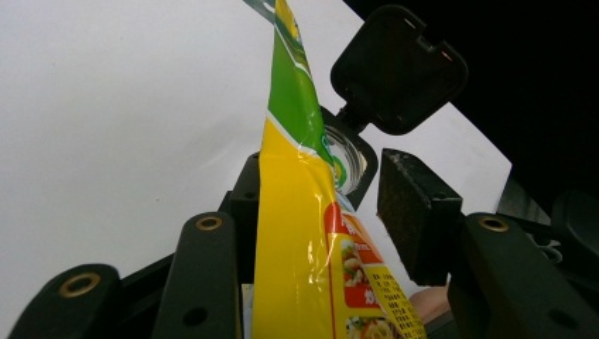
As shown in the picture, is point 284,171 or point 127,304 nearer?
point 127,304

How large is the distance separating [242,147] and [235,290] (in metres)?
0.23

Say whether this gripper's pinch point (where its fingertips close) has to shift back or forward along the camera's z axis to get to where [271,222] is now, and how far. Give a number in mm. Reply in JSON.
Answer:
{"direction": "back", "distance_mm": 35}

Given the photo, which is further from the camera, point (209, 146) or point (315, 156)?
point (209, 146)

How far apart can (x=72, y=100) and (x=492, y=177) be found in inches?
18.52

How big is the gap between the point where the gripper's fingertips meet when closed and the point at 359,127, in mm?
130

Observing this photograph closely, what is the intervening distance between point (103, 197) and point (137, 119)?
2.77 inches

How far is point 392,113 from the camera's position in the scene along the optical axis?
0.22 m

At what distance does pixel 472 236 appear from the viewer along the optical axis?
0.229ft

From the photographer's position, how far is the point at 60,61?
0.816ft

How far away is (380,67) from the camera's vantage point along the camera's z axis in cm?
20.2

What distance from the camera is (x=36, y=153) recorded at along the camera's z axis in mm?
216

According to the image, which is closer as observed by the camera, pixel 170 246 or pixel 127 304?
pixel 127 304

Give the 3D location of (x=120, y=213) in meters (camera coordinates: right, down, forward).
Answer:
(-0.130, 0.032, 0.222)

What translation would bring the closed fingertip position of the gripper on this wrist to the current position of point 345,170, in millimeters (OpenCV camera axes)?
(23, -1, 110)

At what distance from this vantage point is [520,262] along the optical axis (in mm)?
62

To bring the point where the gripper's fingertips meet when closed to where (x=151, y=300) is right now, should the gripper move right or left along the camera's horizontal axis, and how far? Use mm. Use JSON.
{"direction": "left", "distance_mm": 42}

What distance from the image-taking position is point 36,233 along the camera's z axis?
0.648 feet

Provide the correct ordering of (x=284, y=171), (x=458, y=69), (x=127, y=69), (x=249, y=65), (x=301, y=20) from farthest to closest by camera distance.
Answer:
(x=301, y=20) > (x=249, y=65) > (x=127, y=69) > (x=458, y=69) > (x=284, y=171)

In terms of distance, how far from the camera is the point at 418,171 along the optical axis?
0.09 metres

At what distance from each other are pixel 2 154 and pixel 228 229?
9.10 inches

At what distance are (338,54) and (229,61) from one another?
0.15m

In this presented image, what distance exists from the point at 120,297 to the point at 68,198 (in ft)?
0.64

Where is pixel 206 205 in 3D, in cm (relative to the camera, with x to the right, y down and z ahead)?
(-7.5, 2.9, 24.9)

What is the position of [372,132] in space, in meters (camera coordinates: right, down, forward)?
(0.084, -0.043, 0.355)

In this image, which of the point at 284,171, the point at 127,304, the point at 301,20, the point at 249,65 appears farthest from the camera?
the point at 301,20

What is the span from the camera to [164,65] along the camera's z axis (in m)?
0.28
